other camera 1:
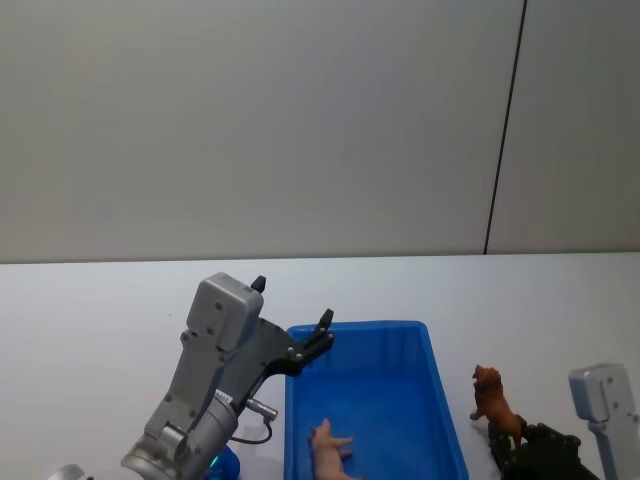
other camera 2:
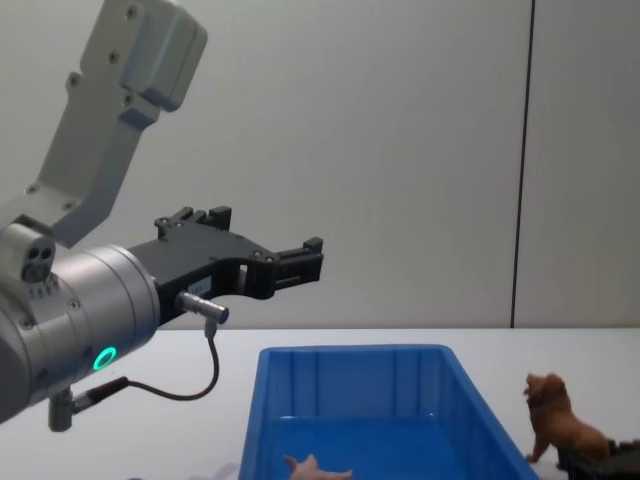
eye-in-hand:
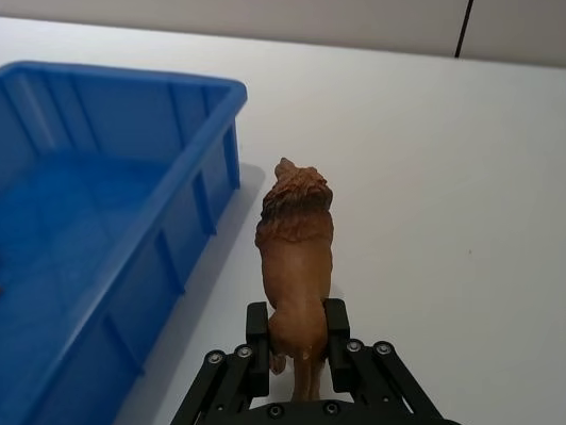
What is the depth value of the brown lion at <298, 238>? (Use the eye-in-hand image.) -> 17.1 cm
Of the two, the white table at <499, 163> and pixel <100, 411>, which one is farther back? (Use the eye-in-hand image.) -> the white table at <499, 163>
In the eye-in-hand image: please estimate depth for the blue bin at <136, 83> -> 27.3 cm
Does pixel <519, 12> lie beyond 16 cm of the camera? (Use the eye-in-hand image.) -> yes
